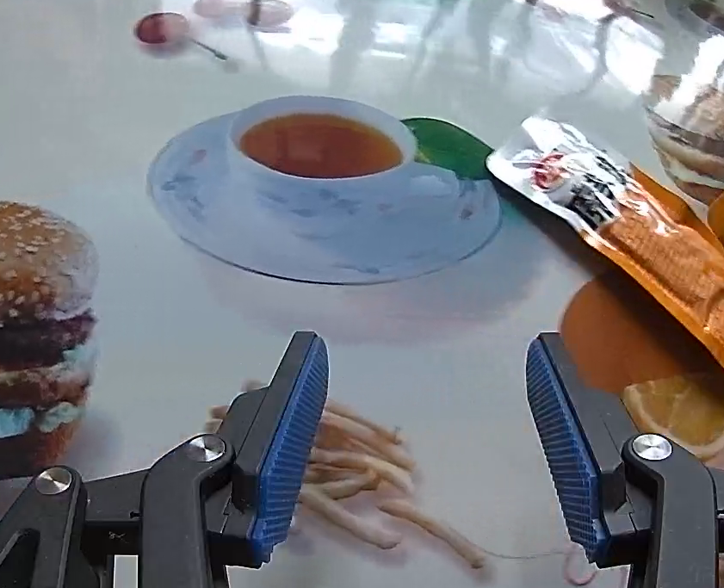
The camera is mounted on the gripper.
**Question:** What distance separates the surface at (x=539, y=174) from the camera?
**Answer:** 0.170 m.

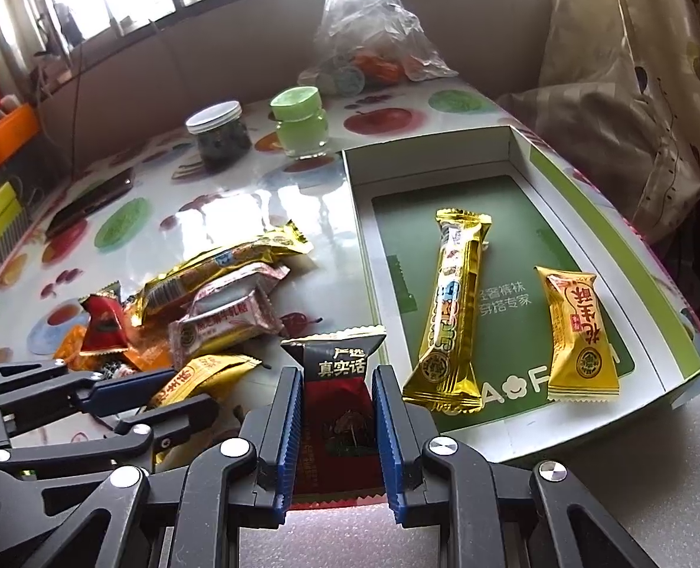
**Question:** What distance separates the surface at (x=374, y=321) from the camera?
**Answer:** 0.194 m.

